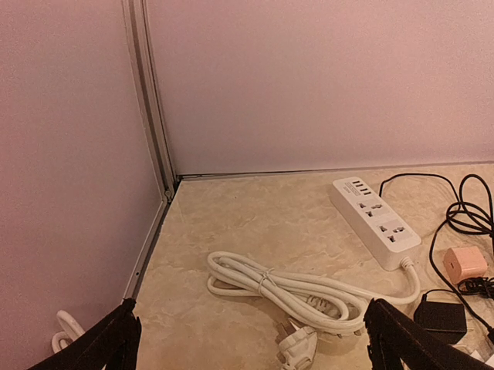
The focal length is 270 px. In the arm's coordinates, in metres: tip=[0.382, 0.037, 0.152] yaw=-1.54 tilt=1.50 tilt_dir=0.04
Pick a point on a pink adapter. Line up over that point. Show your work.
Pink adapter: pixel (465, 263)
Where the gripper would land: below the picture
Error right in the picture ≈ 0.232 m
Error up in the picture ≈ 0.095 m
Picture right, in the arm's axes = (cos(yaw), sin(yaw)) = (cos(-1.54), sin(-1.54)) = (0.031, -1.000)
Picture up, in the arm's axes = (-sin(yaw), cos(yaw)) = (1.000, 0.031)
Move = error right × picture right + error up × picture up = 0.232 × (0.031, -1.000) + 0.095 × (1.000, 0.031) = (0.102, -0.229) m
Goal = tip + move = (0.382, 0.037) + (0.102, -0.229) = (0.484, -0.192) m
Distance to move = √(0.102² + (-0.229)²) = 0.251 m
Lined up before the move (within 0.02 m)? 0.251 ≥ 0.02, so no
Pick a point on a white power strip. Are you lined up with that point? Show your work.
White power strip: pixel (376, 222)
Where the gripper would land: below the picture
Error right in the picture ≈ 0.147 m
Error up in the picture ≈ 0.182 m
Picture right, in the arm's axes = (cos(yaw), sin(yaw)) = (cos(-1.54), sin(-1.54)) = (0.031, -1.000)
Picture up, in the arm's axes = (-sin(yaw), cos(yaw)) = (1.000, 0.031)
Move = error right × picture right + error up × picture up = 0.147 × (0.031, -1.000) + 0.182 × (1.000, 0.031) = (0.187, -0.141) m
Goal = tip + move = (0.382, 0.037) + (0.187, -0.141) = (0.569, -0.104) m
Distance to move = √(0.187² + (-0.141)²) = 0.234 m
Lined up (within 0.02 m)? 0.234 ≥ 0.02, so no
